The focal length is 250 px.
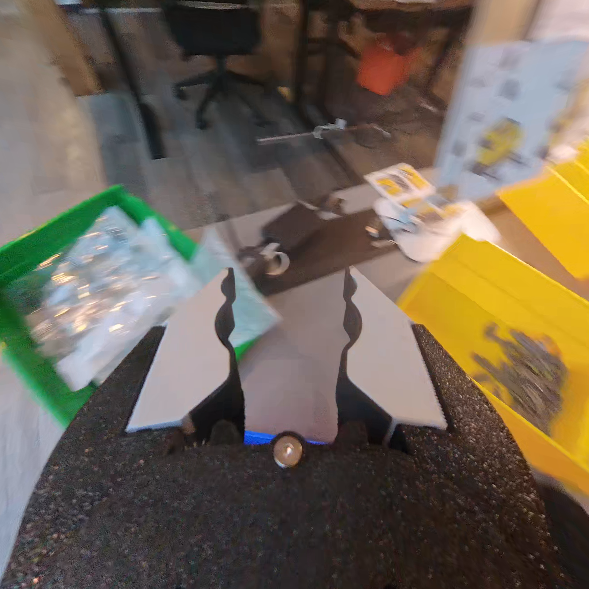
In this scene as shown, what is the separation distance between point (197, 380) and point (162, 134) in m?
2.031

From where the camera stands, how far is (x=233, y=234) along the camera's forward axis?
1.502 feet

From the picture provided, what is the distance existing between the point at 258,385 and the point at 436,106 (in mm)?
2740

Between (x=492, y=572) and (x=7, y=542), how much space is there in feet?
1.453

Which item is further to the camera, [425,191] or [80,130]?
[80,130]

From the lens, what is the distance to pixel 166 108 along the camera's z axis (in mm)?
1716

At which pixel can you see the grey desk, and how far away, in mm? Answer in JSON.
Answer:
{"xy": [296, 321], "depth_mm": 395}

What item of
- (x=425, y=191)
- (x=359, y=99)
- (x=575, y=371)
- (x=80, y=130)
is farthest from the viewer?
(x=359, y=99)

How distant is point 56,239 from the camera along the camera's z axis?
33.0cm

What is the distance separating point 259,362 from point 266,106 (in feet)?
6.931

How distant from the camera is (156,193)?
1373 millimetres

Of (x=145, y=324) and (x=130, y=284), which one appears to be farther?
(x=130, y=284)

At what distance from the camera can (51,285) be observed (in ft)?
1.108

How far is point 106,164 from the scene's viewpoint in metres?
1.433

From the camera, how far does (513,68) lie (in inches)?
9.79

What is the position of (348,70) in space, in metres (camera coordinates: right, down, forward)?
(0.482, -1.996, 2.201)

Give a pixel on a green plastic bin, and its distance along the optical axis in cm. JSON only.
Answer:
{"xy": [41, 376], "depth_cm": 25.4}

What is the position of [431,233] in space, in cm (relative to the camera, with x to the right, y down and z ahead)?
(27.7, -12.2, 49.9)

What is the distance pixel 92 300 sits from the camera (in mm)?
315
